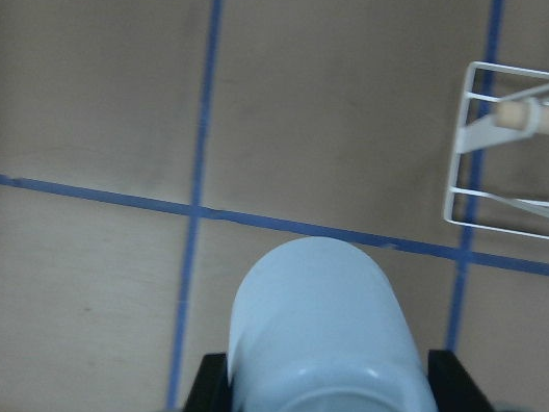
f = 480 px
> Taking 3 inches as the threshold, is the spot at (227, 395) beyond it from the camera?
yes
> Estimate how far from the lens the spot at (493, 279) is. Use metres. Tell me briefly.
The range from the camera to the spot at (493, 279) is 0.393 metres.
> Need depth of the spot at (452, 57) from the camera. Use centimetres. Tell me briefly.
In camera coordinates, the spot at (452, 57) has a depth of 39.1 centimetres.
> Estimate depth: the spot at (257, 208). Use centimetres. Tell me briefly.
From the viewpoint of this photo, the spot at (257, 208) is 42.9 centimetres away.
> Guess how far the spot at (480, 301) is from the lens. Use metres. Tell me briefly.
From the viewpoint of this photo, the spot at (480, 301) is 0.396 metres away.
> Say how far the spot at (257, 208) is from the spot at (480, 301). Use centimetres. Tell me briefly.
The estimated distance from the spot at (480, 301) to the spot at (257, 208) is 20.4 centimetres.
